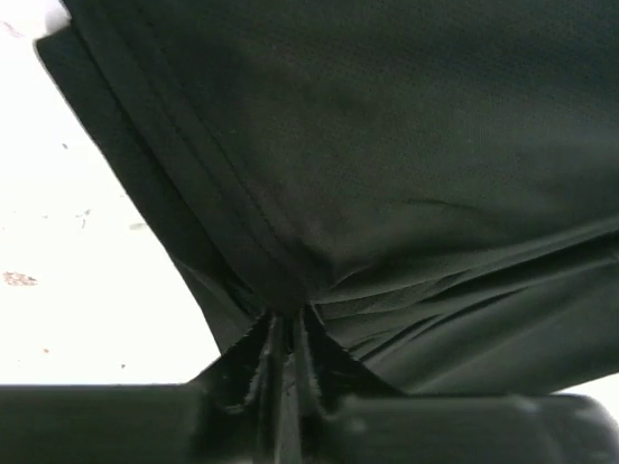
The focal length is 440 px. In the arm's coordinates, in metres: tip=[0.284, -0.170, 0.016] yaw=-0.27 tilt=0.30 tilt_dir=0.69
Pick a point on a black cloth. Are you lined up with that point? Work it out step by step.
Black cloth: at (406, 158)
Where the gripper would land: (285, 300)
Gap right in the picture ≈ 0.035 m
Gap up in the picture ≈ 0.052 m
Picture right, in the arm's axes = (cos(yaw), sin(yaw)) = (cos(-0.27), sin(-0.27)) = (0.964, -0.267)
Picture up, in the arm's axes = (-sin(yaw), cos(yaw)) = (0.267, 0.964)
Move = gap right · picture right + gap up · picture up = 0.035 · (0.964, -0.267) + 0.052 · (0.267, 0.964) = (0.048, 0.041) m
New position = tip + move = (0.284, -0.170) + (0.048, 0.041) = (0.332, -0.129) m
Length of the move = √(0.048² + 0.041²) = 0.063 m
Lined up (within 0.02 m)? 0.063 ≥ 0.02, so no
